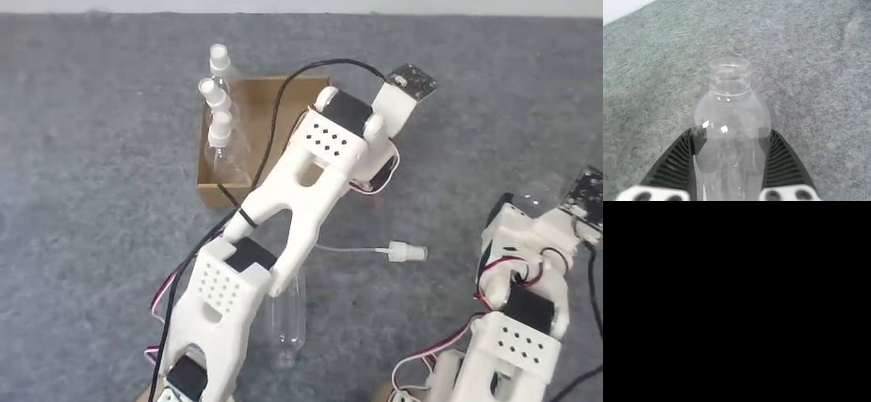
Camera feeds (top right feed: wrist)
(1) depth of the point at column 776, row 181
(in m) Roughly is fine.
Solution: 0.09 metres
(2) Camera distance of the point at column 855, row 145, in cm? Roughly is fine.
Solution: 18 centimetres
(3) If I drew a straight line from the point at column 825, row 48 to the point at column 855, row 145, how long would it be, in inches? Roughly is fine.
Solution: 5 inches
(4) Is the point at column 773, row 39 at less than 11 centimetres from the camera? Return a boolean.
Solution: false
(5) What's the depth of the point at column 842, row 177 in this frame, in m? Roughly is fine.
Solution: 0.17 metres
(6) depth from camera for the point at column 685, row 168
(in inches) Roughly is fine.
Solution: 4 inches
